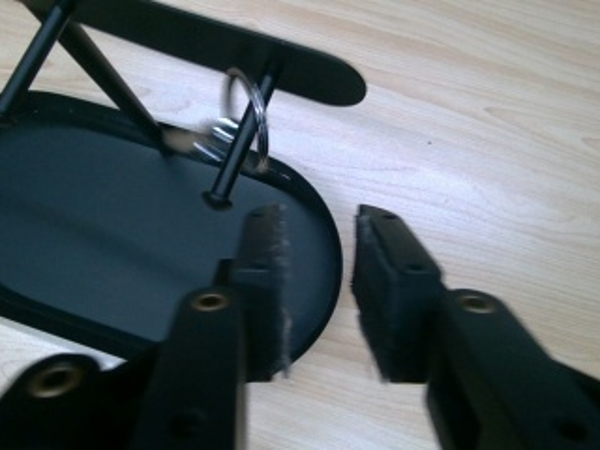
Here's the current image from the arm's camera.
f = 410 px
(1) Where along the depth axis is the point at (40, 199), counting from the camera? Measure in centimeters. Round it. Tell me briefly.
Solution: The depth of the point at (40, 199) is 30 centimeters.
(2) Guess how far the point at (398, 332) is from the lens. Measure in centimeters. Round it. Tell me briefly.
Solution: Looking through the camera, the point at (398, 332) is about 8 centimeters away.
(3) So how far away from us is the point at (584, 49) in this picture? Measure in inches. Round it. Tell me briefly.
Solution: The point at (584, 49) sits 13 inches from the camera.
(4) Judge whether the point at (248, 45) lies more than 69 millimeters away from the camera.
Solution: yes
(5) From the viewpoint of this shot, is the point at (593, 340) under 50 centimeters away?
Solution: yes
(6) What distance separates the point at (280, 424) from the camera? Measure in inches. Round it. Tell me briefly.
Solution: The distance between the lens and the point at (280, 424) is 11 inches.
